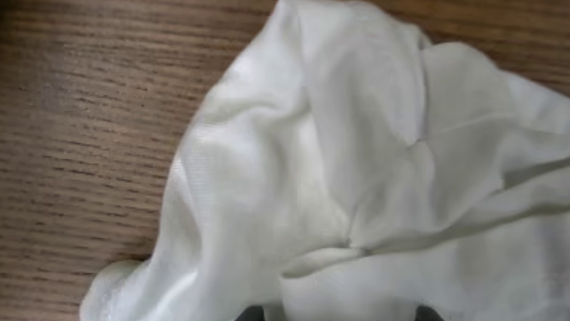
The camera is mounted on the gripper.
Find out if the point at [548, 188] is farther than 20 centimeters from the camera
[A] No
[B] Yes
[A]
Is the camera more than 6.5 centimeters away from the point at [327, 190]?
[A] Yes
[B] No
[A]
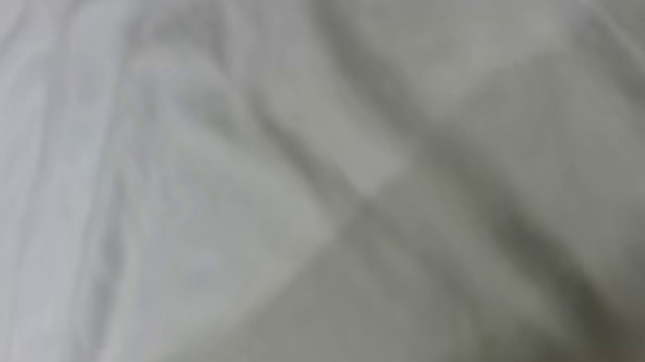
Find out if the point at [200, 40] is farther than 40 centimeters from the camera
[A] Yes
[B] No
[B]
Is the camera more than 70 centimeters away from the point at [200, 319]?
[A] Yes
[B] No
[B]
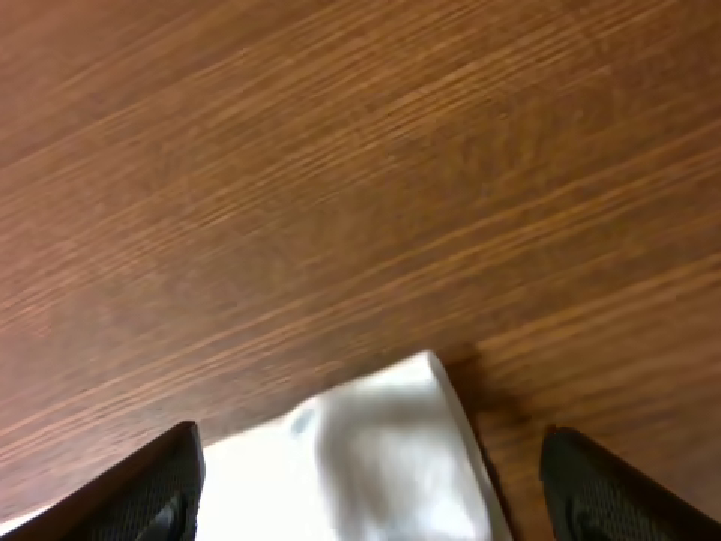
Find out if the point at [355, 477] is farther than 20 centimeters from the camera
[A] No
[B] Yes
[A]
Is the camera more than 5 centimeters away from the point at [353, 412]?
[A] No
[B] Yes
[B]
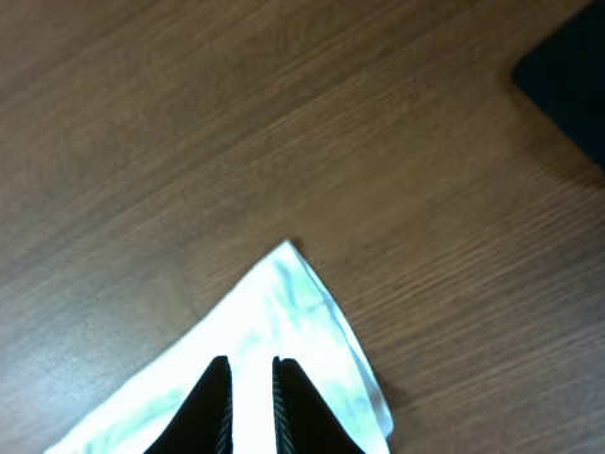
Find out if the point at [129, 139] is farther than 10 centimeters from the camera
[A] No
[B] Yes
[B]
Is the camera more than 9 centimeters away from the point at [450, 366]?
[A] No
[B] Yes
[B]
